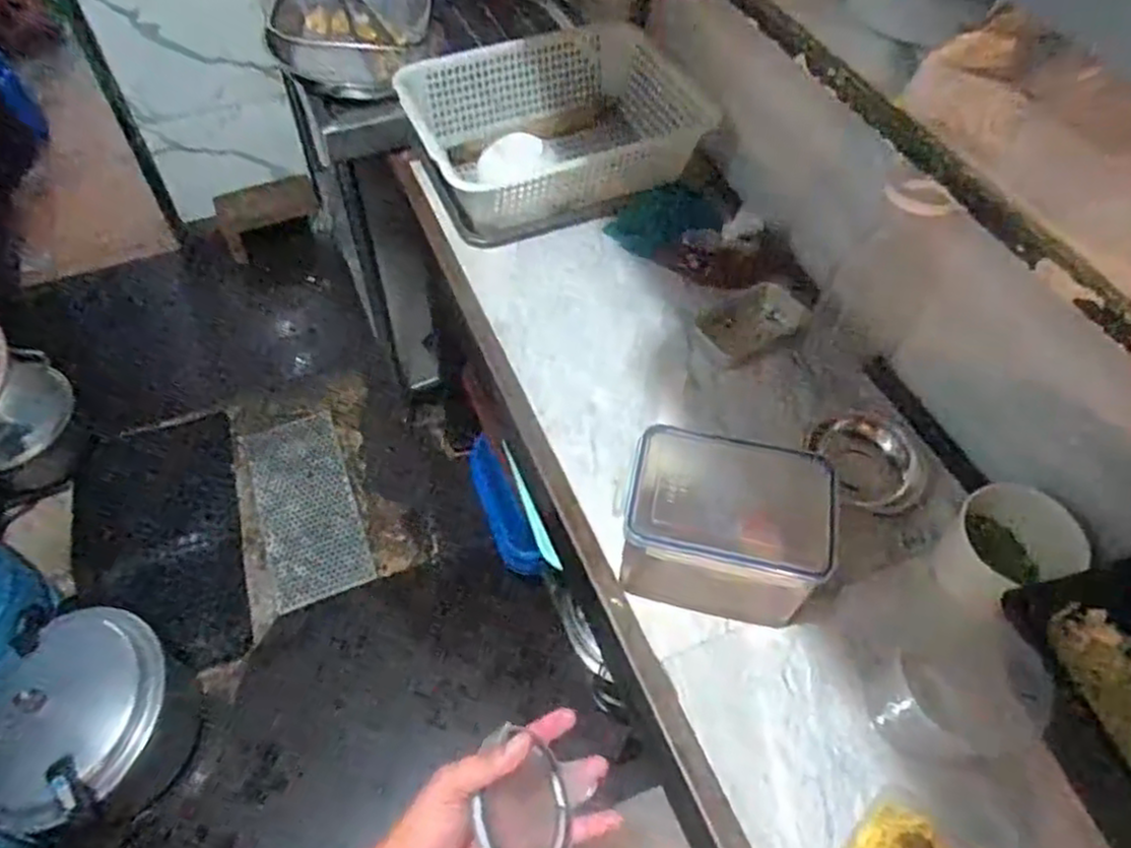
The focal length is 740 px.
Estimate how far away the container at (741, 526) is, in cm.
69.1
